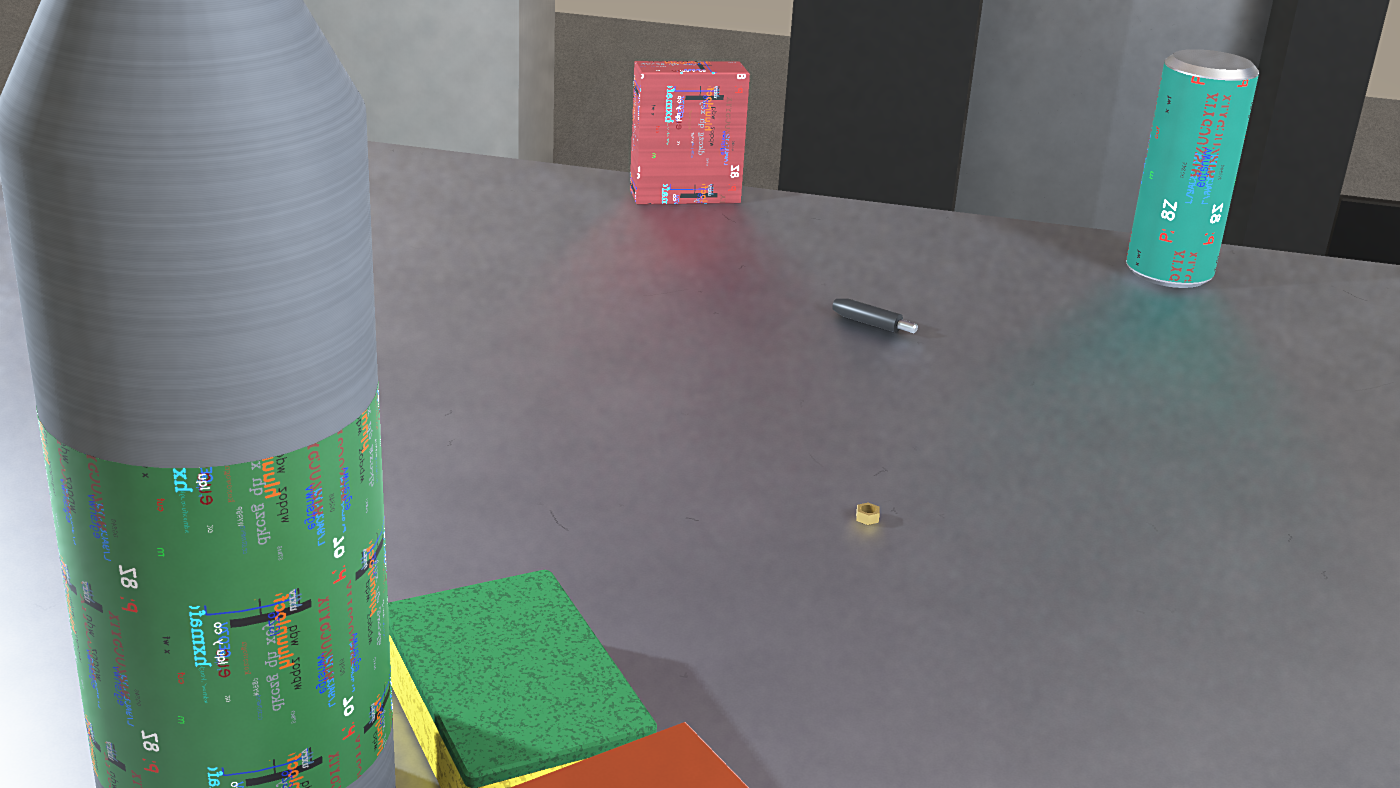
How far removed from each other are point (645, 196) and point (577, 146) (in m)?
3.053

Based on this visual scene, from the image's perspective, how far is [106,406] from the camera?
0.374 meters

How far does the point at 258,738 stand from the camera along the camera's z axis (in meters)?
0.421

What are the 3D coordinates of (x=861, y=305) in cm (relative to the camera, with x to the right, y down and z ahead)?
(9.0, -4.9, 86.0)

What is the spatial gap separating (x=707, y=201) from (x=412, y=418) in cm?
34.9

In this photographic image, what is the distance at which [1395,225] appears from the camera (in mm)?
3036

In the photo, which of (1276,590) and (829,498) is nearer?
(1276,590)

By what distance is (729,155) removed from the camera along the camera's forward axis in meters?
1.011

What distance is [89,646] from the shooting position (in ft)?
1.367

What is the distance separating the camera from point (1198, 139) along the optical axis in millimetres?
891

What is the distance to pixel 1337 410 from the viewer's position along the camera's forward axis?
2.617 ft

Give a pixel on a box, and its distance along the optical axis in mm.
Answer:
[688,132], 998 mm

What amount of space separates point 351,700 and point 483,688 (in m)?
0.077

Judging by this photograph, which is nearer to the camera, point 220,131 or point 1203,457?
point 220,131

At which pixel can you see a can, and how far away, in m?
(1191,166), 0.899 m

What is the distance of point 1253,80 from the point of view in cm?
88.3

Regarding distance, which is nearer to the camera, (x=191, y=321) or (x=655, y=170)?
(x=191, y=321)

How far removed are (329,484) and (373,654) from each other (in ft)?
0.216

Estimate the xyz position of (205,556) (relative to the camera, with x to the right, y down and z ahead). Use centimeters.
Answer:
(-12.5, 4.1, 39.2)
